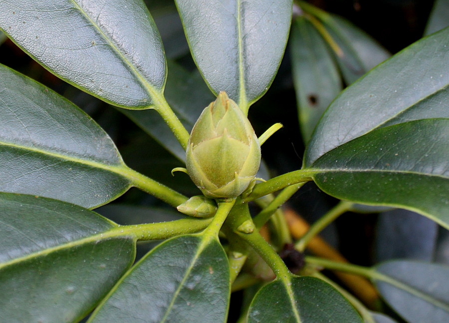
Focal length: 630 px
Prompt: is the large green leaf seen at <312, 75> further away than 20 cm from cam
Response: Yep

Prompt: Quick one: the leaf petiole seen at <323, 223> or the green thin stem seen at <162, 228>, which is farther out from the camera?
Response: The leaf petiole is further away.

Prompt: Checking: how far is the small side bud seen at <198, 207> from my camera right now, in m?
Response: Looks like 0.161 m.

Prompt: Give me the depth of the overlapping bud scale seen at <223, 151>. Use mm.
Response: Estimated at 149 mm.

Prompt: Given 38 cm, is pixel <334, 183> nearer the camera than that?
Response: Yep

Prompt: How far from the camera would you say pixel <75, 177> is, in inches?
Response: It's about 6.8 in away.

